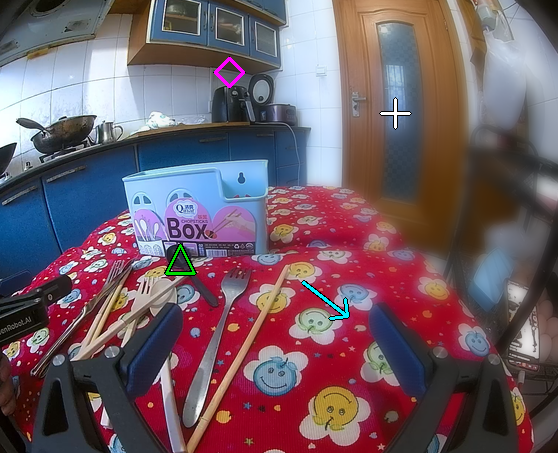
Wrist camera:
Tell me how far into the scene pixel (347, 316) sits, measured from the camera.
approximately 0.163 metres
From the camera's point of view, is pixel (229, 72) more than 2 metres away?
no
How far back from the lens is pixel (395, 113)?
approximately 1.172 metres
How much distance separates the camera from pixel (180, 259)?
approximately 0.240 metres
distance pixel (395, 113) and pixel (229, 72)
approximately 1.243 metres
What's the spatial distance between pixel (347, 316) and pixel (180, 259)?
approximately 0.188 metres
